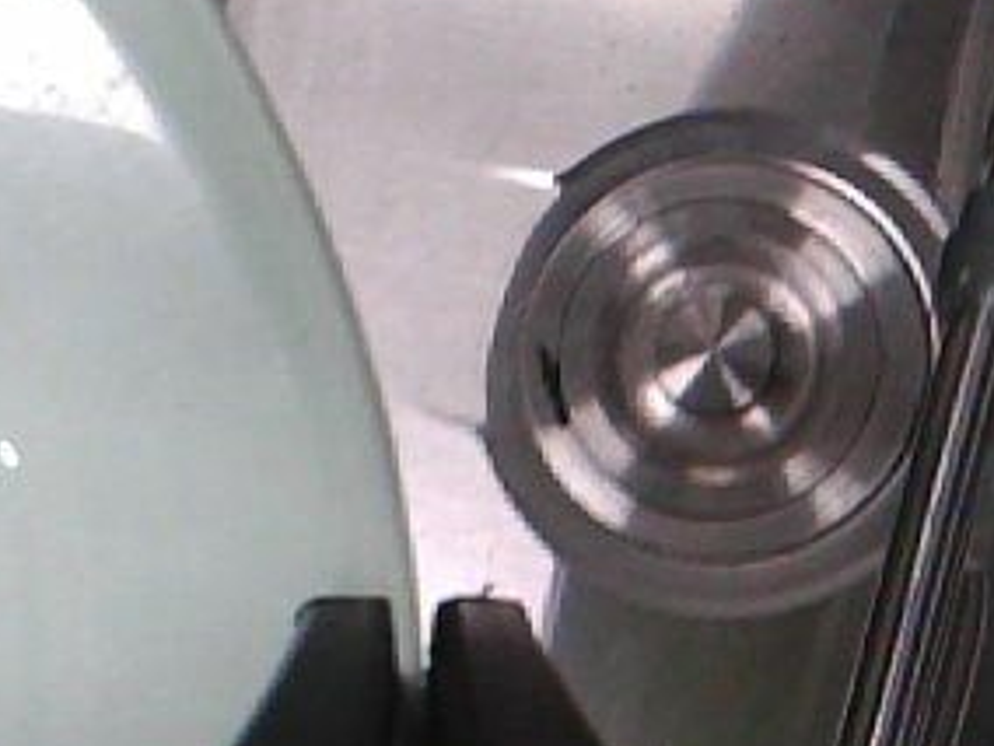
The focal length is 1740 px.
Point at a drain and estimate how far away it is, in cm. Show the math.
Location: (712, 348)
Edge pixels: (650, 604), (768, 121)
Span in the image = √((768 - 650)² + (604 - 121)²) = 497 px
True span ≈ 13.7 cm
Distance from the camera = focal length · true span / span in the image = 1740 · 13.7 / 497 = 48.0 cm
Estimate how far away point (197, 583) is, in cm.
15.6
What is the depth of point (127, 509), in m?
0.159
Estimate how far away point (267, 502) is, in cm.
15.5
